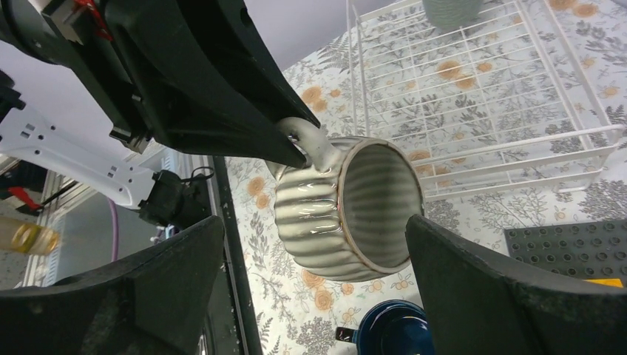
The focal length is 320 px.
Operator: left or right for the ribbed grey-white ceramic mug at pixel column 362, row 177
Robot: Right.
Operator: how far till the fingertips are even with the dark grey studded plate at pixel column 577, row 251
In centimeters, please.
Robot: 8.9 cm.
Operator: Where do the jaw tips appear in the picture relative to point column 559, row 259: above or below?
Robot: Above.
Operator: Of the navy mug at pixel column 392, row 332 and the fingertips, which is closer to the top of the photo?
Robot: The fingertips.
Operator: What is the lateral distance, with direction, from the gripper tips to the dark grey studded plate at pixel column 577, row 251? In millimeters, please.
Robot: Right: 299 mm.
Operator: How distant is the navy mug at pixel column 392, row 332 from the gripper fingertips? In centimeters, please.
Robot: 32.0 cm.
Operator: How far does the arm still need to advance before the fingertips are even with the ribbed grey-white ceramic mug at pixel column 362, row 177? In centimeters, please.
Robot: 7.3 cm.
